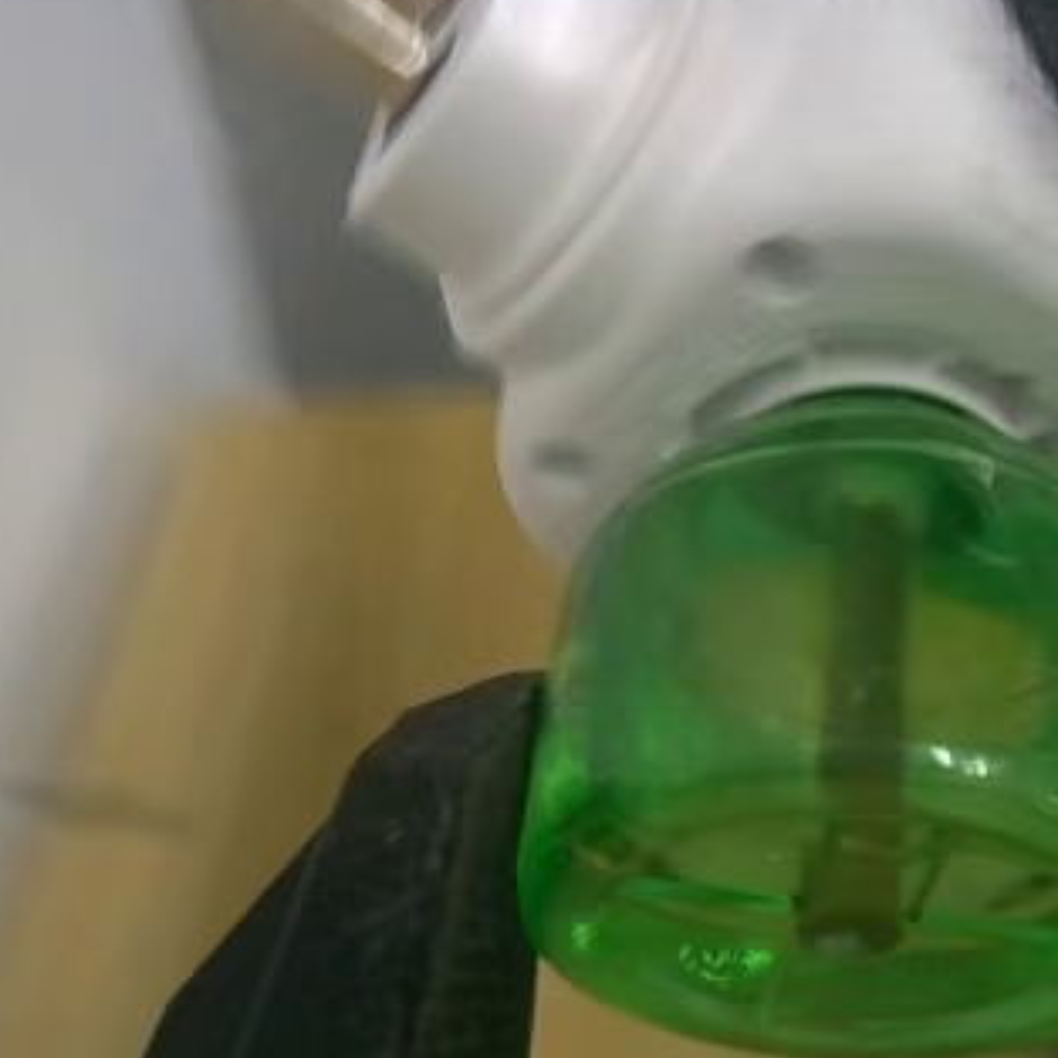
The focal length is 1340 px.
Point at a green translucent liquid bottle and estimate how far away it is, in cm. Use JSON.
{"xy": [863, 809], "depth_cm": 7.5}
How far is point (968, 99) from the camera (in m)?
0.10
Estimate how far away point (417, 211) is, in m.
0.10
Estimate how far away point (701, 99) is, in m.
0.09
